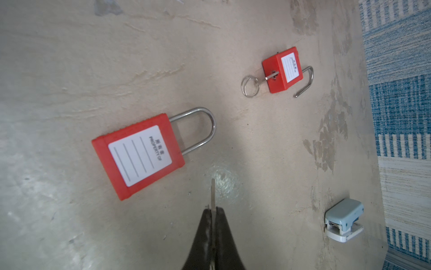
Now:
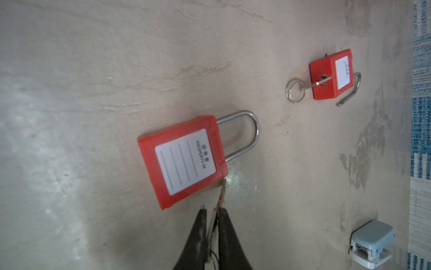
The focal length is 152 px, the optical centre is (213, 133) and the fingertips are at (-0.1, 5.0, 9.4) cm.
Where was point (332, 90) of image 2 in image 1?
[282, 83]
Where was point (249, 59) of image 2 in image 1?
[202, 61]
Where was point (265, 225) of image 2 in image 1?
[235, 211]
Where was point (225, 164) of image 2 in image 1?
[180, 155]
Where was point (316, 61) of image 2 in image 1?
[267, 59]
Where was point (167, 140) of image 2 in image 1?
[119, 137]
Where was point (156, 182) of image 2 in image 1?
[112, 176]
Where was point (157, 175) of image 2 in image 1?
[112, 170]
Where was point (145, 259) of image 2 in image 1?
[114, 251]
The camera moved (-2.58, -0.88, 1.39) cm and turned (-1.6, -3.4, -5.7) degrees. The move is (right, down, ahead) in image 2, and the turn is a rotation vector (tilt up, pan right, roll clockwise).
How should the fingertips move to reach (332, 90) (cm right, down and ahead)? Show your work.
Match in image 1: (282, 83)
Lens distortion: small
Without the rotation = (282, 83) rotated by (1.6, 3.4, 5.7) degrees = (299, 85)
Parallax in x = 299 − 332 = -33 px
Pixels from centre = 299 − 213 = 86 px
Depth = (focal length × move right − pixels from centre × move ahead) / parallax = (152 × (-2.58) − 86 × 1.39) / (-33) = (-392.16 − 119.54) / (-33) = -511.7 / (-33) = 15.5 cm
Right of the camera ≈ 12.2 cm
Down from the camera ≈ -4.1 cm
Offset = (right, down, depth) − fingertips = (12.2, -4.1, 15.5) − (-0.1, 5.0, 9.4) = (12.3, -9.1, 6.1) cm
Between the fingers? no
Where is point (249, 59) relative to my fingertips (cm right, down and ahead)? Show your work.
Match in image 1: (202, 61)
Lens distortion: small
Without the rotation = (202, 61) rotated by (1.6, 3.4, 5.7) degrees = (218, 56)
Parallax in x = 218 − 249 = -31 px
Pixels from centre = 218 − 213 = 5 px
Depth = (focal length × move right − pixels from centre × move ahead) / parallax = (152 × (-2.58) − 5 × 1.39) / (-31) = (-392.16 − 6.95) / (-31) = -399.11 / (-31) = 12.9 cm
Right of the camera ≈ 3.1 cm
Down from the camera ≈ -5.9 cm
Offset = (right, down, depth) − fingertips = (3.1, -5.9, 12.9) − (-0.1, 5.0, 9.4) = (3.2, -10.9, 3.5) cm
Between the fingers? no
